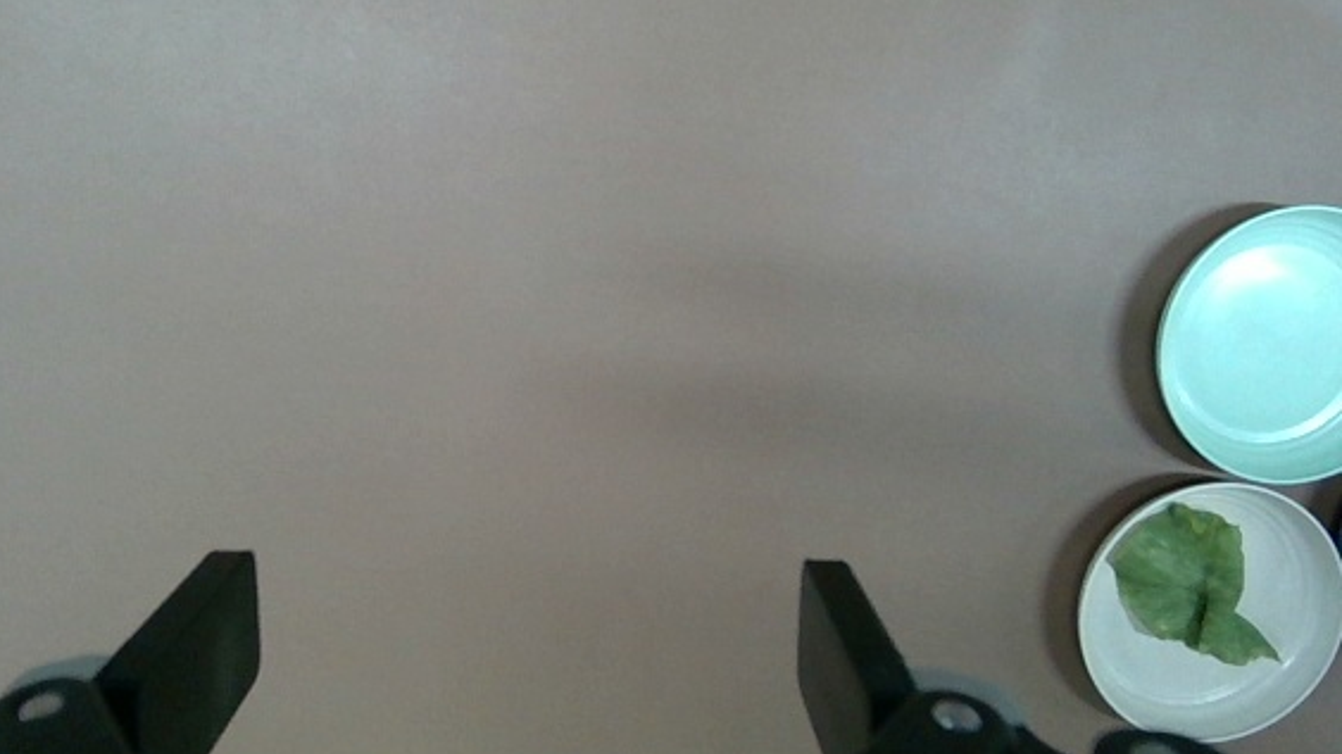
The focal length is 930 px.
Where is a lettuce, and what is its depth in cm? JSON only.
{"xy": [1195, 576], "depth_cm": 66.6}
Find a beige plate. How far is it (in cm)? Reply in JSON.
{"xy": [1271, 674], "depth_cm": 68.3}
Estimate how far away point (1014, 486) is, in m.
0.671
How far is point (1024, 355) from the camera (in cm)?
66.1
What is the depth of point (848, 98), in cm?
63.5
